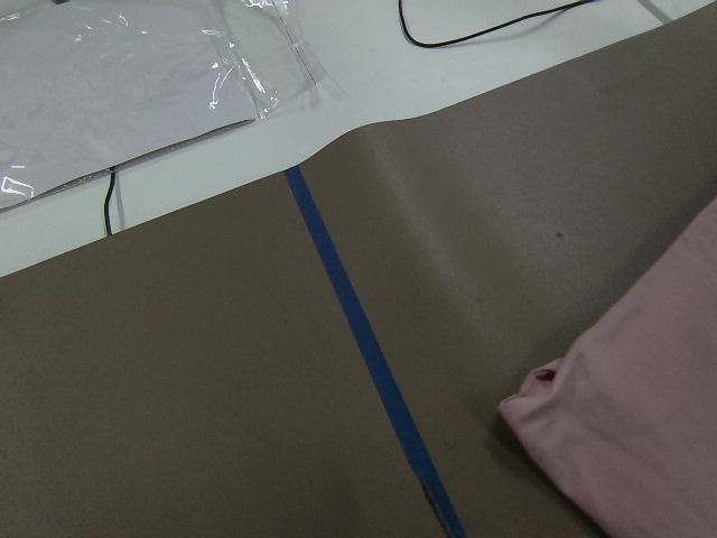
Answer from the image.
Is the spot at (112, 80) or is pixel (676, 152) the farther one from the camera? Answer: the spot at (112, 80)
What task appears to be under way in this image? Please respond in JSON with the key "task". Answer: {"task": "handling or folding a piece of fabric"}
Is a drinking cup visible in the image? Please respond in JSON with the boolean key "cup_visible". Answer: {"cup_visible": false}
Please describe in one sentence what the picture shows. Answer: The picture shows a brown covering marked with a strip of blue tape on a white surface, with a pink cloth on the right, a clear plastic package holding something pale at the upper left, and thin black cables near the top.
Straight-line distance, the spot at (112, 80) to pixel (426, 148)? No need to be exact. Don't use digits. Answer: thirty-nine centimetres
